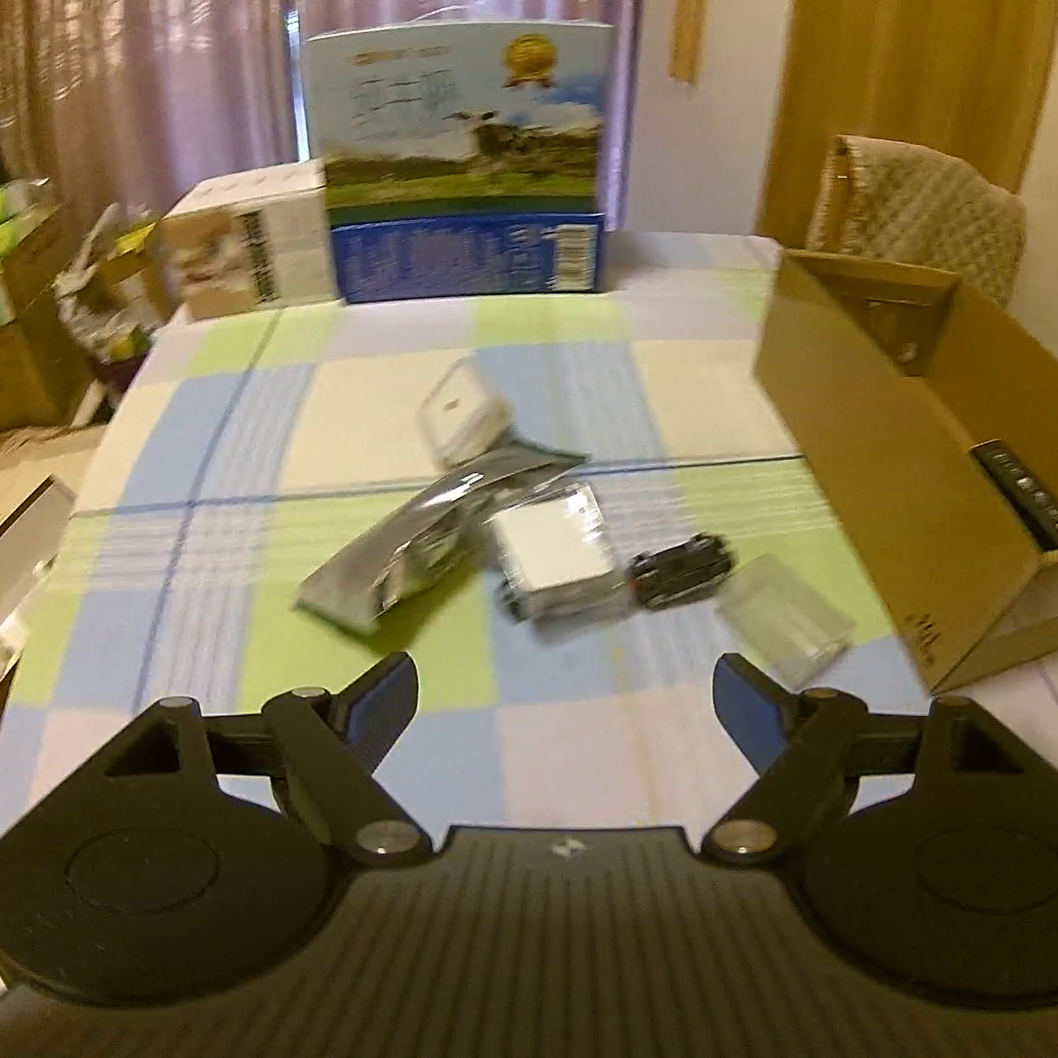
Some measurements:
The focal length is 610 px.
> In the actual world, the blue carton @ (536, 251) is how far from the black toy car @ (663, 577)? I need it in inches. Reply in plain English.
Around 15.5 inches.
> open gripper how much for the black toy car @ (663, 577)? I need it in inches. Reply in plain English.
Best guess: 1.3 inches.
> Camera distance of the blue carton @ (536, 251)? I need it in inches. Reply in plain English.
Maybe 23.1 inches.
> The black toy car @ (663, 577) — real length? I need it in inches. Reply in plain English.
2.5 inches.
